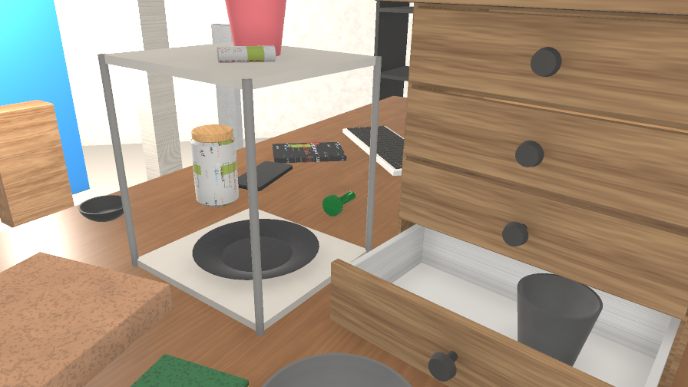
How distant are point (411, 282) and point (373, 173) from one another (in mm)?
163

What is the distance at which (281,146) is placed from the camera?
4.053ft

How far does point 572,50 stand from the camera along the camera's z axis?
0.469 m

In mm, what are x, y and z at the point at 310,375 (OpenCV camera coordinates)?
(-33, 180, 487)

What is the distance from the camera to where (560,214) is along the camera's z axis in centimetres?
52.1

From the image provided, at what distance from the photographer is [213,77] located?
501 mm

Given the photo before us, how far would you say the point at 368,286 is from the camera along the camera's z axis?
54.4cm

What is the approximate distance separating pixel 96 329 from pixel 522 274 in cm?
50.7

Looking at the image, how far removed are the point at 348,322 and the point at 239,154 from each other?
715 millimetres

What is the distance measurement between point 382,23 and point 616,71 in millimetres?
1664

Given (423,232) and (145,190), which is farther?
(145,190)

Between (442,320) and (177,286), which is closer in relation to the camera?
(442,320)

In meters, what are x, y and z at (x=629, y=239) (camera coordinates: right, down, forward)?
(0.279, 0.045, 0.483)

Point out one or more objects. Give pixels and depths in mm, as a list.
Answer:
- jar (214, 165): 882 mm
- phone (266, 174): 1058 mm
- bolt (336, 203): 875 mm
- bowl (102, 206): 886 mm

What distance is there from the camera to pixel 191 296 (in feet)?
2.152

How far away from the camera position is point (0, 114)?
7.267 ft

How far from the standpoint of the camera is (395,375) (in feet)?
1.537

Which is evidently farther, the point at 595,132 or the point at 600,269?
the point at 600,269
